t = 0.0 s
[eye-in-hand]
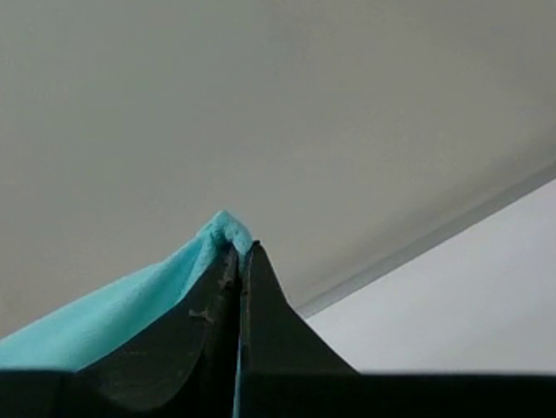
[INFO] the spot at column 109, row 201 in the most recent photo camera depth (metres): 0.751
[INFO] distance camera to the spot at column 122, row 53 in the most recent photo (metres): 0.655
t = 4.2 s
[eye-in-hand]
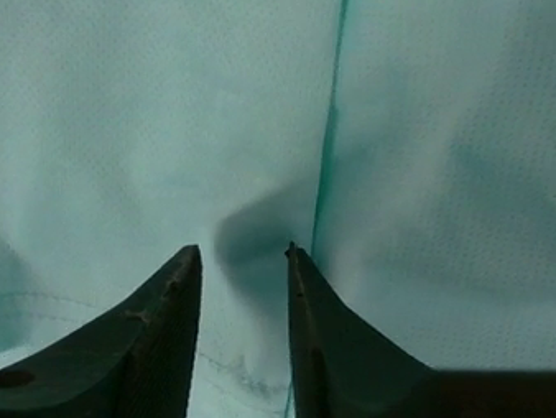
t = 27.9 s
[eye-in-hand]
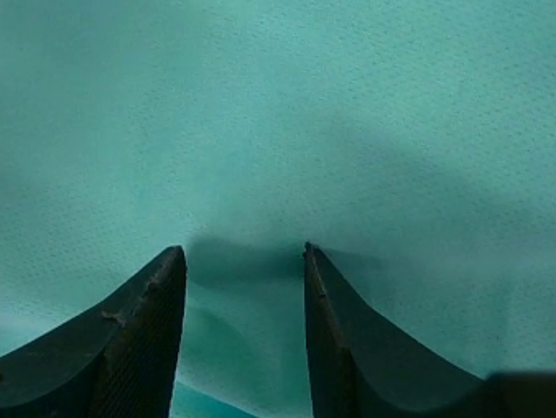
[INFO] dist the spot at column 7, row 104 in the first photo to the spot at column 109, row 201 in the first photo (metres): 0.159
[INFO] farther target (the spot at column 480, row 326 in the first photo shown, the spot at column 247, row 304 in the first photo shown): spot at column 480, row 326 in the first photo shown
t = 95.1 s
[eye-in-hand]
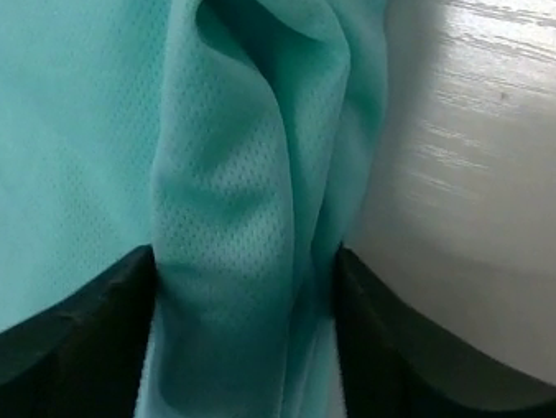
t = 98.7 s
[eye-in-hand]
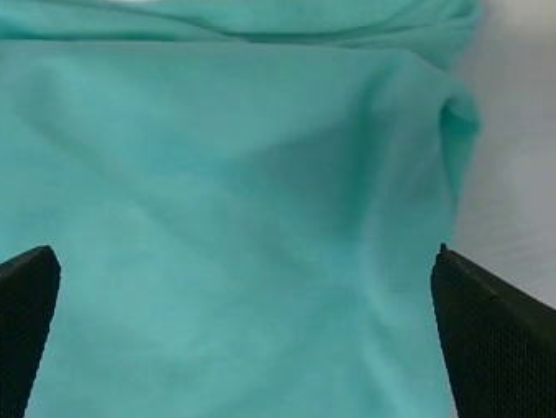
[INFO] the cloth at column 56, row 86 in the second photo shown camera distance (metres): 0.157
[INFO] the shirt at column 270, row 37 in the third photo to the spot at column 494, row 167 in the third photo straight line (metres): 0.054
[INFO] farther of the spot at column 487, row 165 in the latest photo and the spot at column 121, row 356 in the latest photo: spot at column 121, row 356 in the latest photo
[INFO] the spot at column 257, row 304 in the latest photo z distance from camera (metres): 0.250
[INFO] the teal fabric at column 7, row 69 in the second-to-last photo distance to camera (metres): 0.149
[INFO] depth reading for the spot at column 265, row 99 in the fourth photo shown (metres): 0.113
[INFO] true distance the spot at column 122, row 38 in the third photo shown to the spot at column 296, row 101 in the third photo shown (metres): 0.045
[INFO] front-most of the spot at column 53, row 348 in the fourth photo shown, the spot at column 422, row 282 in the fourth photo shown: spot at column 53, row 348 in the fourth photo shown
